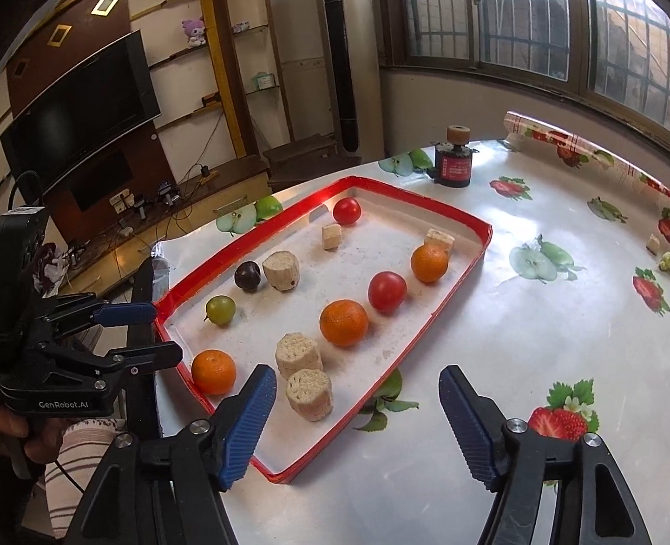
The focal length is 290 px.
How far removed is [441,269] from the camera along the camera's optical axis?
0.238 metres

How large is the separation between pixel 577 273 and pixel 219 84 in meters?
2.083

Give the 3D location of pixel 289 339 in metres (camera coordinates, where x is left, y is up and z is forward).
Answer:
(0.032, -0.046, 0.194)

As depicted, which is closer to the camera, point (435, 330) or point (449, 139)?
point (435, 330)

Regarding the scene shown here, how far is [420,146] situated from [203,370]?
202.6 centimetres

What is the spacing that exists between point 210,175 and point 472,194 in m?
1.821

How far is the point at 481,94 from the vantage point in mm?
1188

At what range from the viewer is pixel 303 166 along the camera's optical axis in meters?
1.265

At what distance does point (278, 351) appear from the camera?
187 mm

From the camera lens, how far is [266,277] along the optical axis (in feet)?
0.939

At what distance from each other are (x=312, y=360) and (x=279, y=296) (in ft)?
0.308

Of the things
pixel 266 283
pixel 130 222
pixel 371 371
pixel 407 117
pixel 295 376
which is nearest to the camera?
pixel 295 376

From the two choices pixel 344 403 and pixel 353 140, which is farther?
pixel 353 140

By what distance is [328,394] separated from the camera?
164 millimetres

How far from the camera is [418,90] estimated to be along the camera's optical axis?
1.563 meters

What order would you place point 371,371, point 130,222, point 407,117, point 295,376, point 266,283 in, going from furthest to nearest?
point 407,117
point 130,222
point 266,283
point 371,371
point 295,376

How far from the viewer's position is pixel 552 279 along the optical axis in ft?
0.770

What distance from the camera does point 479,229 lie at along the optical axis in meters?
0.274

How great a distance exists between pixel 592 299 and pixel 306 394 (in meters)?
0.290

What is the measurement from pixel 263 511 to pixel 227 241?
30.5 cm

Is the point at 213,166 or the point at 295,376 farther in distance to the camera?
the point at 213,166

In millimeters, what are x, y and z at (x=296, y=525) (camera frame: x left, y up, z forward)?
(28, -156, 125)

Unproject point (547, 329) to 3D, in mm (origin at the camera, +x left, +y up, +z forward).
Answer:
(-185, -47, 196)
